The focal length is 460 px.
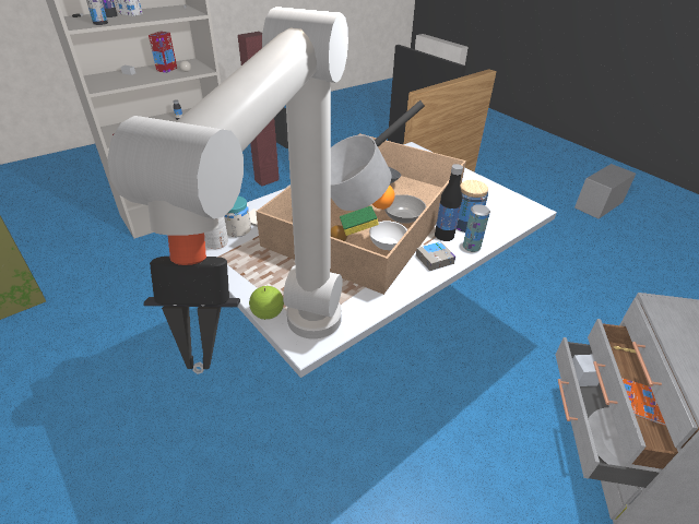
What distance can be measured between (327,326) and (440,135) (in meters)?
1.85

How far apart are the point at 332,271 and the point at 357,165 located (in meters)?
0.41

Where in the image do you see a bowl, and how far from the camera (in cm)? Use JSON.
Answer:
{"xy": [387, 234], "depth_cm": 138.1}

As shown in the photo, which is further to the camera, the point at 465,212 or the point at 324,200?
the point at 465,212

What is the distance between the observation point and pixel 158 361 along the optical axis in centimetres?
206.9

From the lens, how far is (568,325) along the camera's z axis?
7.544 ft

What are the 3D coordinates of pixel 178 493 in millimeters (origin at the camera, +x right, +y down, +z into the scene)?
(-600, 815, 1627)

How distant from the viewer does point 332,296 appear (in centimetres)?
102.2

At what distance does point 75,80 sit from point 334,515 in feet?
7.71

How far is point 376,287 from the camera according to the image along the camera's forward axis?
1.20 m

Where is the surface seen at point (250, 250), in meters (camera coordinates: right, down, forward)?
(-0.283, -0.033, 1.327)

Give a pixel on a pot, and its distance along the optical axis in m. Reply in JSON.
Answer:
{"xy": [355, 161], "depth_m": 1.460}

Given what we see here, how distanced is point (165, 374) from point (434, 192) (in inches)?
54.31

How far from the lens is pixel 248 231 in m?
1.38

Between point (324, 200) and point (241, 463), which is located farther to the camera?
point (241, 463)

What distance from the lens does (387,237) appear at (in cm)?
137.8

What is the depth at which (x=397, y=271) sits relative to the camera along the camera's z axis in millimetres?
1232

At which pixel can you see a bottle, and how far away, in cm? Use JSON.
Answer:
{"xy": [450, 206], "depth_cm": 130.7}

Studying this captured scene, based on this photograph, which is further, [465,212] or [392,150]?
[392,150]

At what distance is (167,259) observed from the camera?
56.4 cm

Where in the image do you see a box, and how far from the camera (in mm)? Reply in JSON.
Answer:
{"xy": [435, 255], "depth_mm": 1282}
